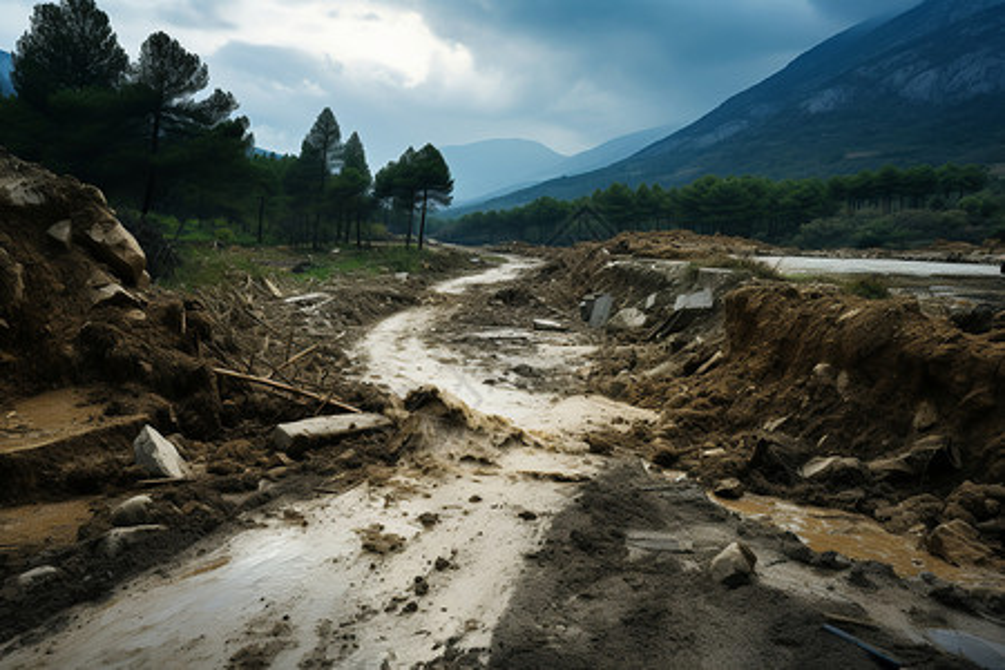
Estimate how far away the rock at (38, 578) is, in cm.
324.5
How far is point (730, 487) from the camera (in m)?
4.934
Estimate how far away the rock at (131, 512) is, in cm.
391.2
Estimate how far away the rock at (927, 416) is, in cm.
495.7
